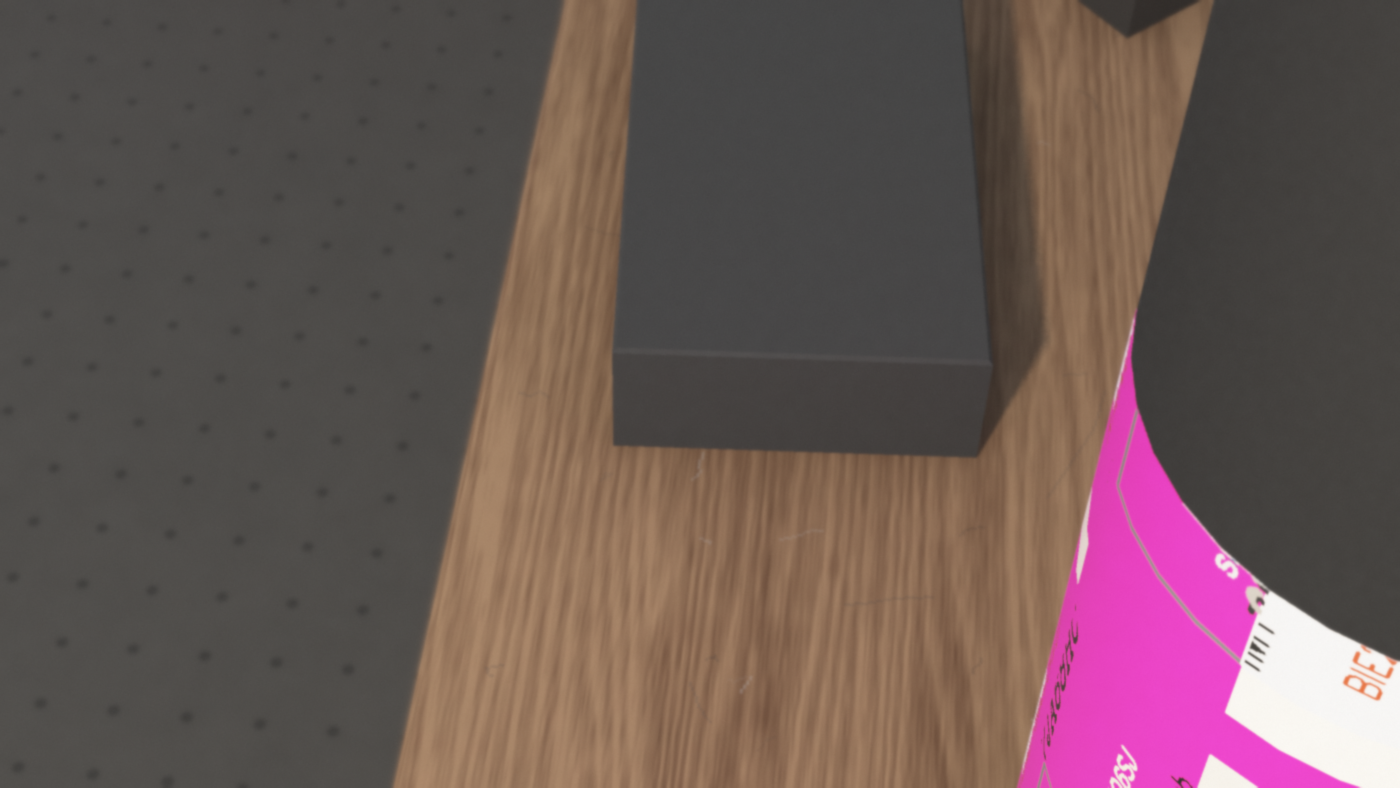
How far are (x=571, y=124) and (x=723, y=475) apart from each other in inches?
4.46

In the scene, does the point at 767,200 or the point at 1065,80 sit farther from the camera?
the point at 1065,80

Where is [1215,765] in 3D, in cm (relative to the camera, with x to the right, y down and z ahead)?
(6.5, 4.7, 27.7)

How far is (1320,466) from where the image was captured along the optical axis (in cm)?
23.3

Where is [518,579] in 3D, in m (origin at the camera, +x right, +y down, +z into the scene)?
(-0.036, 0.037, 0.440)

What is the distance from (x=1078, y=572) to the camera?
305 mm

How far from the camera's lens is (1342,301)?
0.218 m

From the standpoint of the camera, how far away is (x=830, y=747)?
416 mm

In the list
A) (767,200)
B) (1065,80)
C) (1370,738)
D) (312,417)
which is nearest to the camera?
(1370,738)

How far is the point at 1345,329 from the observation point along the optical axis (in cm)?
22.0

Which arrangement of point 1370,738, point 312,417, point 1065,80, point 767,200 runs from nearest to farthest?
point 1370,738 → point 767,200 → point 1065,80 → point 312,417

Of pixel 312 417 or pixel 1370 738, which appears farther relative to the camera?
pixel 312 417

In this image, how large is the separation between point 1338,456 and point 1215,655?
0.142ft

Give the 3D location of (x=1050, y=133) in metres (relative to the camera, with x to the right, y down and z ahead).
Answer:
(0.084, -0.063, 0.530)

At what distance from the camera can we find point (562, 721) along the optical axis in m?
0.419

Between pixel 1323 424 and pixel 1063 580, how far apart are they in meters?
0.217

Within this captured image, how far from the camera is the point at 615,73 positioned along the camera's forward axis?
541mm

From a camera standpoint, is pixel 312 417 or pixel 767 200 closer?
pixel 767 200

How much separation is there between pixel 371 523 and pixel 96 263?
1.121 feet

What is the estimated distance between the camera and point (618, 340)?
0.442 m

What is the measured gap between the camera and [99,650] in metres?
1.460

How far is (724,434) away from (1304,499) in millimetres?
229

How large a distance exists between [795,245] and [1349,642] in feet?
0.748
